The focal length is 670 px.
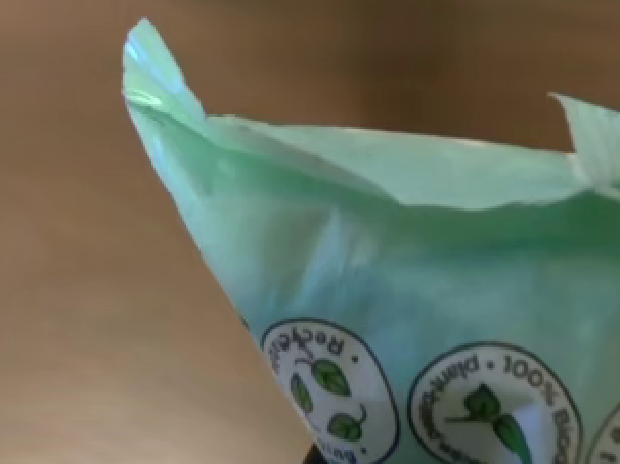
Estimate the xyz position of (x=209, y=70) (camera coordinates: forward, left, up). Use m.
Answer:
(0.229, 0.033, 0.054)

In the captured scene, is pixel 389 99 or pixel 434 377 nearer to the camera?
pixel 434 377

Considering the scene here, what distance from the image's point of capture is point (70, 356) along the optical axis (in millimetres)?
228

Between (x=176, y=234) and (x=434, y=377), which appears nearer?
(x=434, y=377)

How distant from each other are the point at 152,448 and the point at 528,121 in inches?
6.67

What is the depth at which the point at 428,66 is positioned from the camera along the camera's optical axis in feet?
0.759

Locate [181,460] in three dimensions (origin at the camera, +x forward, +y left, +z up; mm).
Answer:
(229, 40, -74)

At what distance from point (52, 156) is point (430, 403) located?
0.193 metres

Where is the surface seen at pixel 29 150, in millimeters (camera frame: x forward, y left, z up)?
(227, 87, 26)

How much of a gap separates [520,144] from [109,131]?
5.53 inches

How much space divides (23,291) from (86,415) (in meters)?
0.044

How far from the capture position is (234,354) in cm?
23.0

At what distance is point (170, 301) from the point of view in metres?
0.229

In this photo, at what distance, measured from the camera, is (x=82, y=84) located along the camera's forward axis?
22.7cm

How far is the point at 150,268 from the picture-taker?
22.8cm

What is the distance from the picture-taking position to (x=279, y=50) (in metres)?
0.229

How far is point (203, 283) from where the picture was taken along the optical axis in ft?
0.753

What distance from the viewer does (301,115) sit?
9.04 inches

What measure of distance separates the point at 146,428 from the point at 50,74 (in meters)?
0.118

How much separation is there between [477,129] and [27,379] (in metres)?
0.168
